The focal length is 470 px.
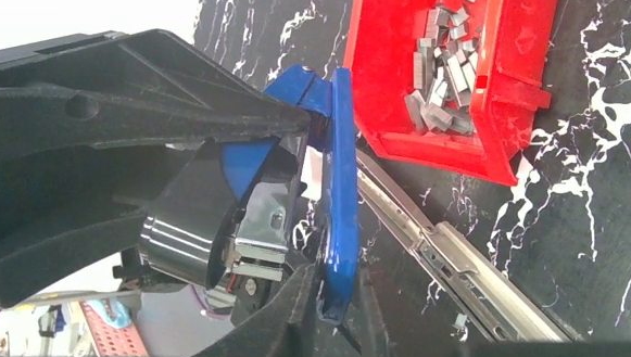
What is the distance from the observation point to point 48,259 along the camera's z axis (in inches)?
6.87

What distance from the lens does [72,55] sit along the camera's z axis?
173 millimetres

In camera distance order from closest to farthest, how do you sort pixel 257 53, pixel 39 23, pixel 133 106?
pixel 133 106
pixel 257 53
pixel 39 23

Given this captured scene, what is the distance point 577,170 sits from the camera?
0.283 metres

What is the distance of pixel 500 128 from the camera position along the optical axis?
10.52 inches

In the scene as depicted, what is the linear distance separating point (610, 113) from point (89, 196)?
28.0 cm

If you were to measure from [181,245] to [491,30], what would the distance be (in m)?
0.197

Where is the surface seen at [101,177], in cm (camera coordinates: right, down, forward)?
(-8.8, 0.0, 20.1)

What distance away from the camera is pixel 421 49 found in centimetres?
35.8

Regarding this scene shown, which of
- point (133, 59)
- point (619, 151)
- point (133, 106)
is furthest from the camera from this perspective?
point (619, 151)

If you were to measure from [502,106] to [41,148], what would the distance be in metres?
0.222

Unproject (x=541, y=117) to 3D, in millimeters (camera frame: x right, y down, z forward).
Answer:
(149, -40, 302)

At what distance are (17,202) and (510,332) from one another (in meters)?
0.291

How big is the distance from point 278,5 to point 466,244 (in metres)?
0.358

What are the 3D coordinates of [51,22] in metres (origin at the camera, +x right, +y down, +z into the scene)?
(-0.363, -0.215, 0.675)

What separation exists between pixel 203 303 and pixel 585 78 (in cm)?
56.5

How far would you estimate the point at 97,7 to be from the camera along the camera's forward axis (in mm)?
696

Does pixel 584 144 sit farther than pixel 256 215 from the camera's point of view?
Yes

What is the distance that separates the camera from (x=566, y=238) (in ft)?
0.941

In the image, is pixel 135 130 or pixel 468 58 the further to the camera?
pixel 468 58

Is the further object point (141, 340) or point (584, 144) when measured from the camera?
point (141, 340)

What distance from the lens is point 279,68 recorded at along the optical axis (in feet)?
1.784

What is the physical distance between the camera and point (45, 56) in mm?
168
